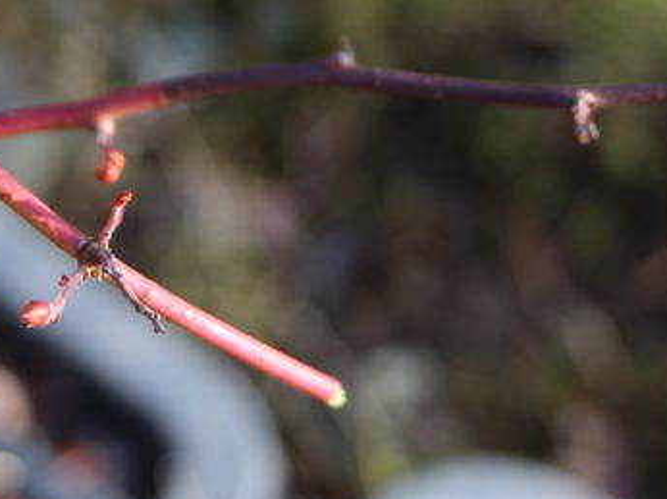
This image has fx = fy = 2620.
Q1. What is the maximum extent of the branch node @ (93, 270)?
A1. 1.9 cm.

